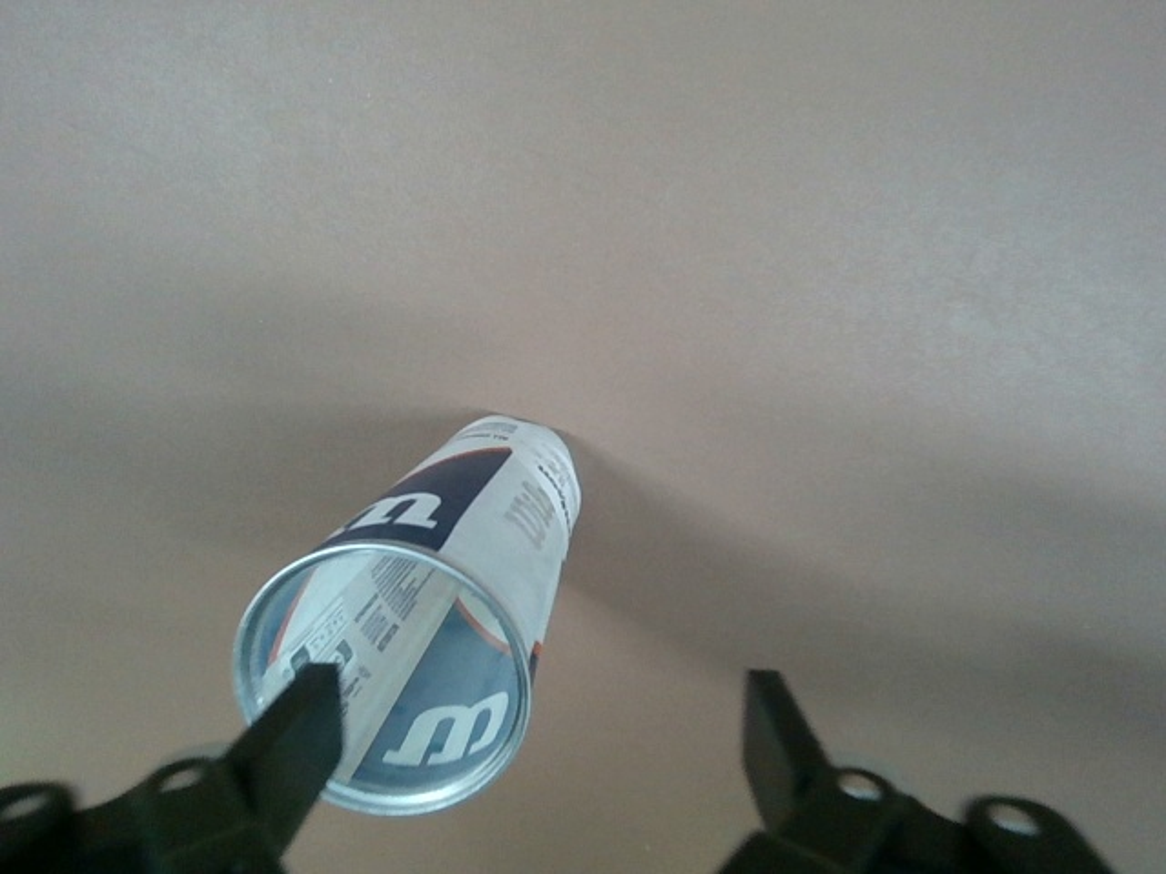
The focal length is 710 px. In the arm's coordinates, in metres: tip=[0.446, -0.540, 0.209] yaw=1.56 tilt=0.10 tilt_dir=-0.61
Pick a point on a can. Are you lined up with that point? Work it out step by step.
Can: pixel (427, 596)
Going straight down, the gripper lands at: (592, 493)
Error right in the picture: about -0.053 m
Error up in the picture: about -0.007 m
Picture right, in the arm's axes = (cos(yaw), sin(yaw)) = (cos(1.56), sin(1.56)) = (0.011, 1.000)
Picture up, in the arm's axes = (-sin(yaw), cos(yaw)) = (-1.000, 0.011)
Move = error right * picture right + error up * picture up = -0.053 * (0.011, 1.000) + (-0.007) * (-1.000, 0.011) = (0.006, -0.053) m
Target = tip + move = (0.446, -0.540) + (0.006, -0.053) = (0.452, -0.593) m
Distance to move = sqrt(0.006^2 + (-0.053)^2) = 0.053 m
Lined up (within 0.02 m)? 0.053 >= 0.02, so no
